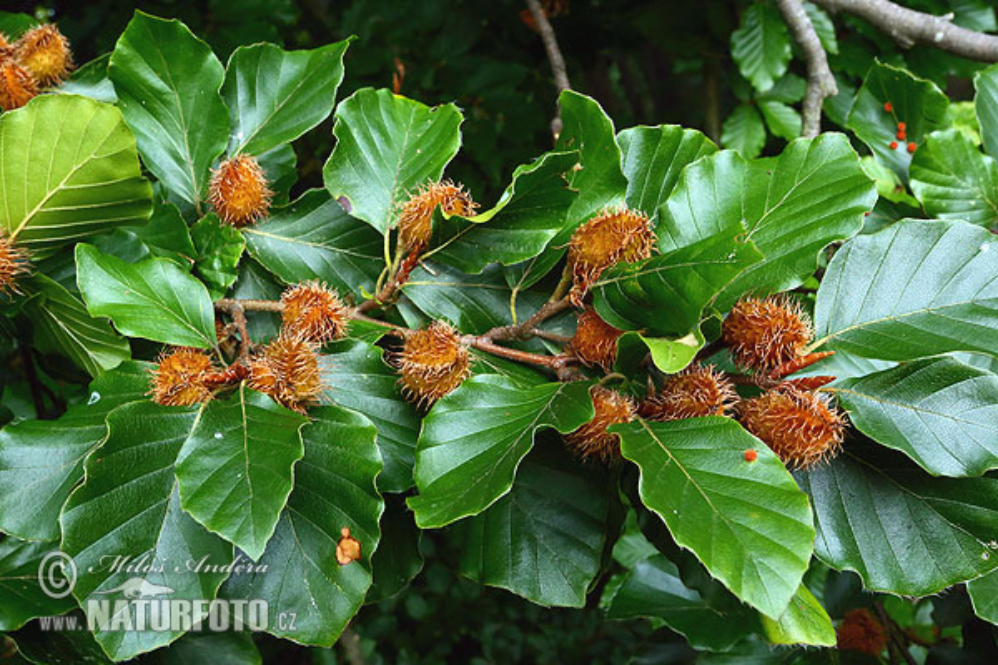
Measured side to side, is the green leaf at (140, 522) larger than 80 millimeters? nope
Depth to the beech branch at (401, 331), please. Around 32.1 centimeters.
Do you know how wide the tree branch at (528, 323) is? It measures about 0.4 centimeters.
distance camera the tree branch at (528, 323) 31.9 centimeters, roughly.
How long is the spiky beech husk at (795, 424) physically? Probably 2.7 centimeters.
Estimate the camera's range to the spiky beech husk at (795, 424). 28.8 centimeters from the camera.
